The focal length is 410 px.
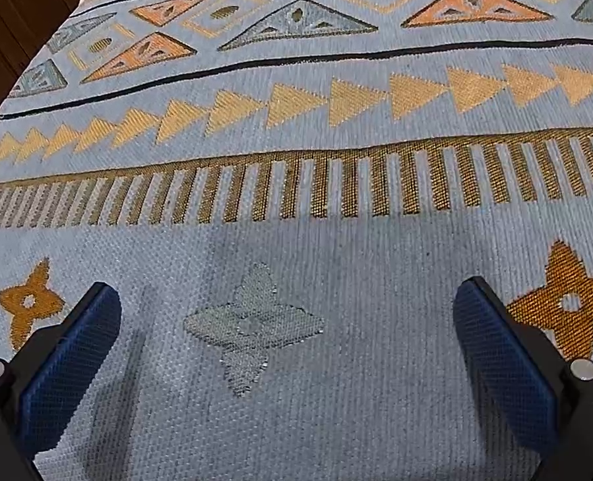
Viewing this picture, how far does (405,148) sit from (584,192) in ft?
0.23

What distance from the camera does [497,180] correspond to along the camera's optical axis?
5.09 inches

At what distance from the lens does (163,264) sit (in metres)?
0.14

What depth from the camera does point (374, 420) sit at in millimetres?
104

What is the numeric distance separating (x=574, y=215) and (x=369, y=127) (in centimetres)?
8.6

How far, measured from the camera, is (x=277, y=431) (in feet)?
0.35

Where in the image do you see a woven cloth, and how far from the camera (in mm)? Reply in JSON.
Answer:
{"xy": [350, 159], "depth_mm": 149}

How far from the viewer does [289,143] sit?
158mm

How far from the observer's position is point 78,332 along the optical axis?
86mm

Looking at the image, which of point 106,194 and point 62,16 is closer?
point 106,194

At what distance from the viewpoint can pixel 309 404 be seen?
110 mm

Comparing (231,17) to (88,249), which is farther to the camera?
(231,17)

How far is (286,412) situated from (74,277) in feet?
0.33

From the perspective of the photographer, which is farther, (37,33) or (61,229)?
(37,33)

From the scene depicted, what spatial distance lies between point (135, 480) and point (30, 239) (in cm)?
12.2

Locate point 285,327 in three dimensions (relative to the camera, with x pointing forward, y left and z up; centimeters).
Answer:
(12.3, 0.3, -2.7)

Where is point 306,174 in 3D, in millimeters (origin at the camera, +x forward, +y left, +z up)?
(149, -4, 24)

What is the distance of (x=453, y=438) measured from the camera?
0.315ft
